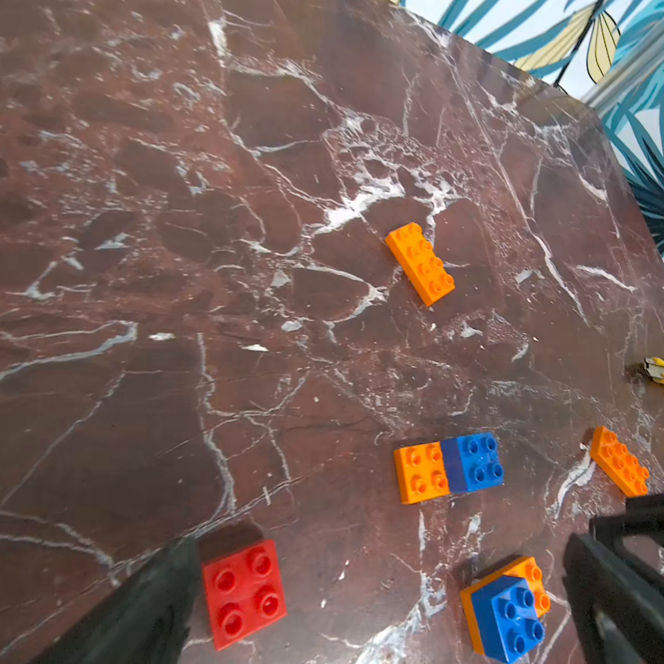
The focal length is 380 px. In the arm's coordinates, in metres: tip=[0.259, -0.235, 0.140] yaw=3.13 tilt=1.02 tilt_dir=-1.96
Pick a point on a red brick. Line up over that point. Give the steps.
Red brick: pixel (245, 590)
Where the gripper would land: (260, 542)
Gap right in the image ≈ -0.005 m
Gap up in the image ≈ -0.018 m
Image right, in the arm's axes = (cos(yaw), sin(yaw)) = (cos(3.13), sin(3.13)) = (-1.000, 0.012)
Image up, in the arm's axes = (-sin(yaw), cos(yaw)) = (-0.012, -1.000)
Move = gap right × image right + gap up × image up = -0.005 × (-1.000, 0.012) + (-0.018) × (-0.012, -1.000) = (0.005, 0.018) m
Target = tip + move = (0.259, -0.235) + (0.005, 0.018) = (0.264, -0.217) m
Length of the move = √(0.005² + 0.018²) = 0.019 m
Lined up before the move (within 0.02 m)? 0.019 < 0.02, so yes
